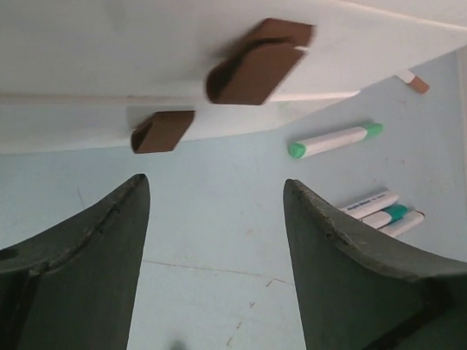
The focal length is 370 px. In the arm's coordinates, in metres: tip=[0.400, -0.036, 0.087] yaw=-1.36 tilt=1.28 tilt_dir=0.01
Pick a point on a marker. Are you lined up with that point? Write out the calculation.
Marker: at (334, 140)
Going straight down, the gripper lands at: (139, 213)
Error right in the picture ≈ 0.163 m
Error up in the picture ≈ 0.073 m
Picture right, in the arm's axes = (cos(yaw), sin(yaw)) = (cos(-1.36), sin(-1.36)) = (0.209, -0.978)
Picture up, in the arm's axes = (-sin(yaw), cos(yaw)) = (0.978, 0.209)
Move = error right × picture right + error up × picture up = 0.163 × (0.209, -0.978) + 0.073 × (0.978, 0.209) = (0.105, -0.144) m
Goal = tip + move = (0.400, -0.036) + (0.105, -0.144) = (0.505, -0.180) m
Length of the move = √(0.105² + (-0.144)²) = 0.178 m
Lined up (within 0.02 m)? 0.178 ≥ 0.02, so no
